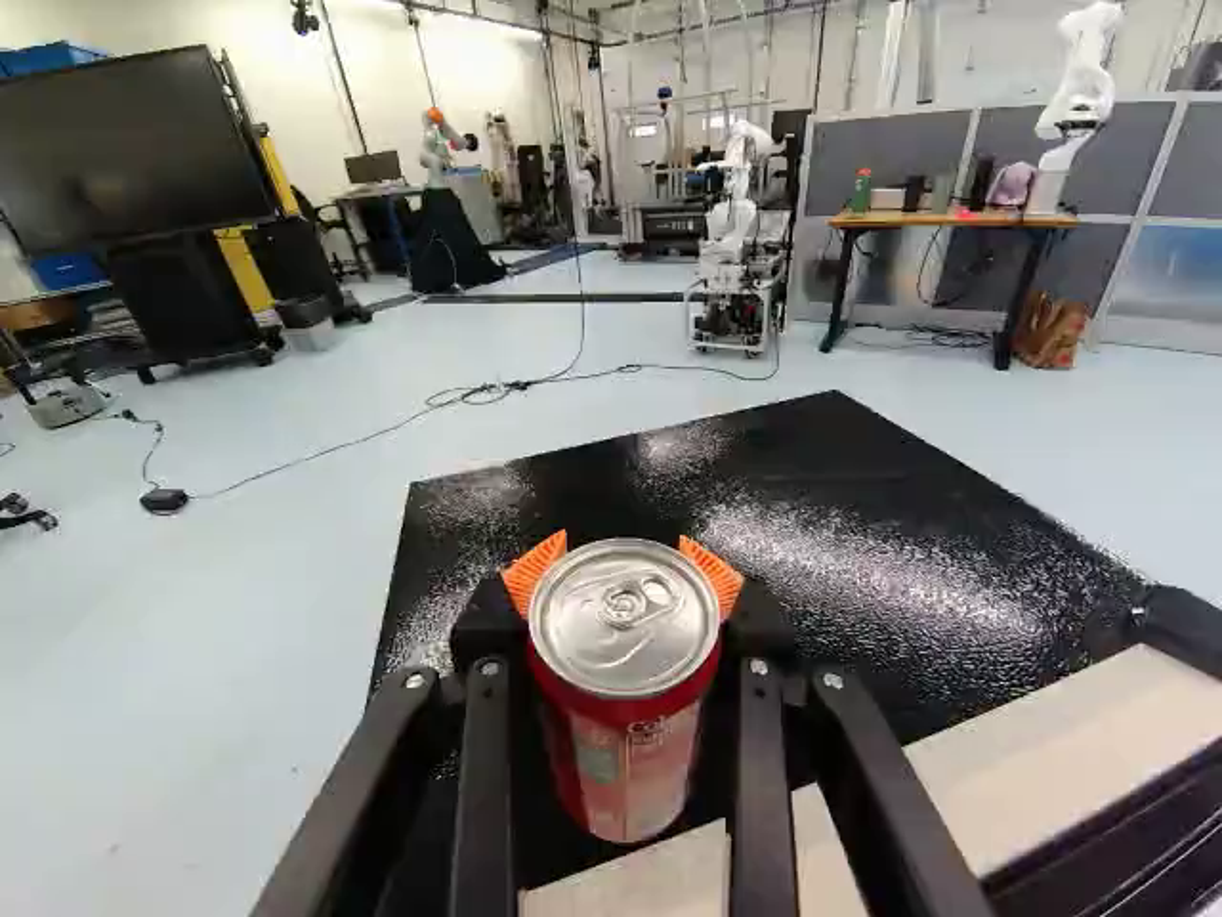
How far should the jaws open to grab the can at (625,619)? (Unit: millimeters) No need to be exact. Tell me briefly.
About 47 mm across.
